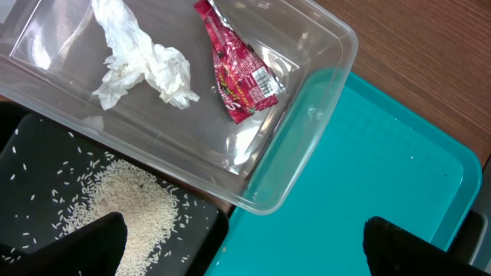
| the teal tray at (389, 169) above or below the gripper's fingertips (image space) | Above. |
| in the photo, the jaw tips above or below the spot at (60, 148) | Below. |
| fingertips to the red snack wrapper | 21.1 centimetres. |
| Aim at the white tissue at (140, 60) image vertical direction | Up. |
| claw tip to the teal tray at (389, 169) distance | 32.7 centimetres. |
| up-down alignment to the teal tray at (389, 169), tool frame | 12.1 centimetres down. |
